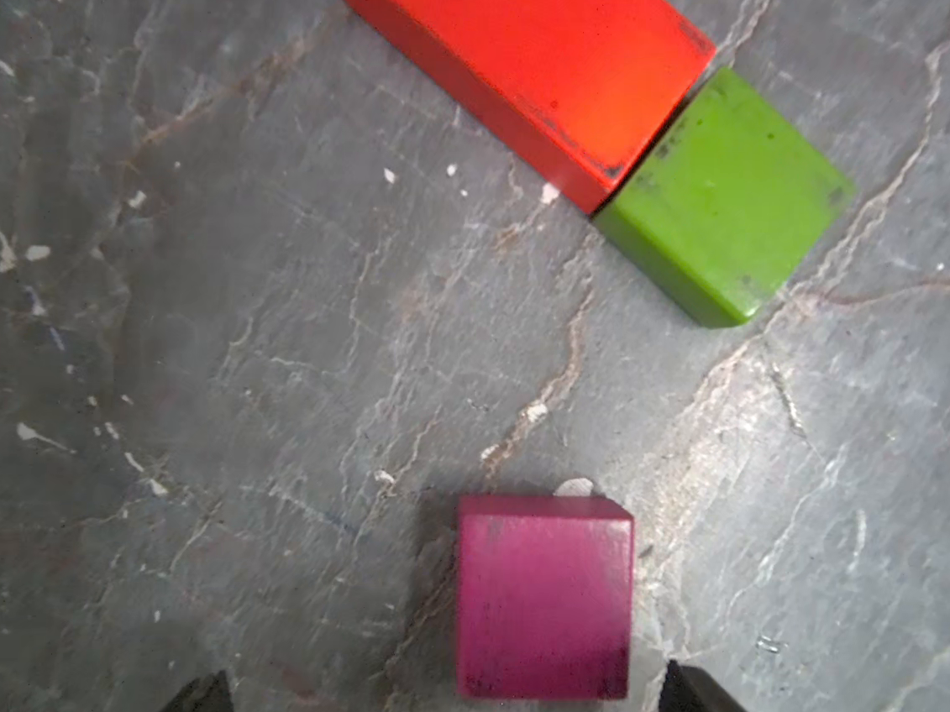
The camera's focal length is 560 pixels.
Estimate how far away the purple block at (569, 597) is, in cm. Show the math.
True size ≈ 3.0 cm
Edges: (458, 596), (631, 599)
Size in pixels = √((631 - 458)² + (599 - 596)²) = 173 px
Distance from the camera = focal length × true size / size in pixels = 560 × 3.0 / 173 = 9.7 cm
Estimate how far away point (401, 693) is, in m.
0.112
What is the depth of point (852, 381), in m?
0.112
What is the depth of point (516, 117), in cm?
9.6
